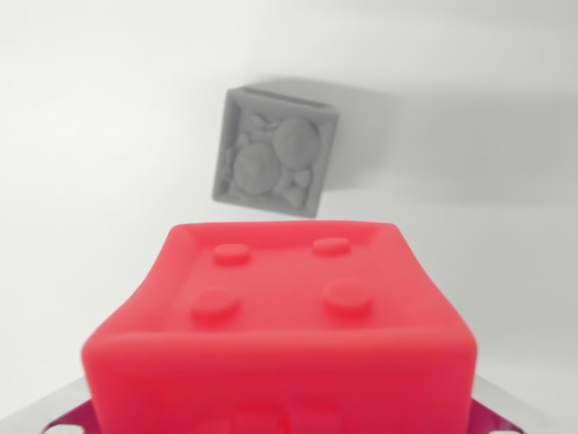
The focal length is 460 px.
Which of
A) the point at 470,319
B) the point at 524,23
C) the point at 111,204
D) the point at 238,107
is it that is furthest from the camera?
the point at 470,319

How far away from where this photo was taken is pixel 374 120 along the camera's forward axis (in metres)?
0.27

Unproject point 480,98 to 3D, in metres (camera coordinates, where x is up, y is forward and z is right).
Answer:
(0.069, 0.265, 0.106)

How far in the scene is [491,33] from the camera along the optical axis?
0.836 feet

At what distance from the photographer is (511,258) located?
293mm

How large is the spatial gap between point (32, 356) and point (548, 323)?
0.35 meters

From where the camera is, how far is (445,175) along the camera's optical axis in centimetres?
27.8

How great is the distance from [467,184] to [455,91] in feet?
0.18

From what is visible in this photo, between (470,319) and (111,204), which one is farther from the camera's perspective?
(470,319)

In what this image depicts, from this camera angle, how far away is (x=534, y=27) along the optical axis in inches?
9.99

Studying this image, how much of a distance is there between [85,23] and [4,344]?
0.718 ft

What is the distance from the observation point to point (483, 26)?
9.99 inches

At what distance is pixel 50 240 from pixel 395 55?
23.9 centimetres

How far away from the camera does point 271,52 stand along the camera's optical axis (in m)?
0.26

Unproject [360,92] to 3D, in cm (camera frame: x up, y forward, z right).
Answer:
(7.3, 26.4, 3.7)

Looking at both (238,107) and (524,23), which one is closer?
(238,107)

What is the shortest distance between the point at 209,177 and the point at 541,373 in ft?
0.85

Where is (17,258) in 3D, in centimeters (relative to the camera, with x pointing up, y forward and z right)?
(-2.5, 29.6, -17.9)

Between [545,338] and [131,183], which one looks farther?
[545,338]

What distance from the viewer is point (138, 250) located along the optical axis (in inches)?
11.55

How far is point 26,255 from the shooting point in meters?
0.29

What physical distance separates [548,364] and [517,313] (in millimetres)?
47

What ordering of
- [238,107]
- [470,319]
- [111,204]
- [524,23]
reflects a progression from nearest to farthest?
[238,107] < [524,23] < [111,204] < [470,319]
